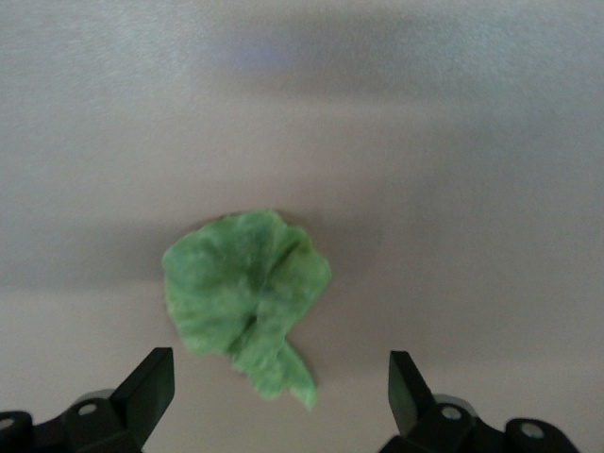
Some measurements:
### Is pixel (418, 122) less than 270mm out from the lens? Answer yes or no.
Yes

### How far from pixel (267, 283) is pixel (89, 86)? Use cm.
13.2

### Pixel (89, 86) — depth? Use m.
0.167

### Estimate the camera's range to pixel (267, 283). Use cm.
21.1

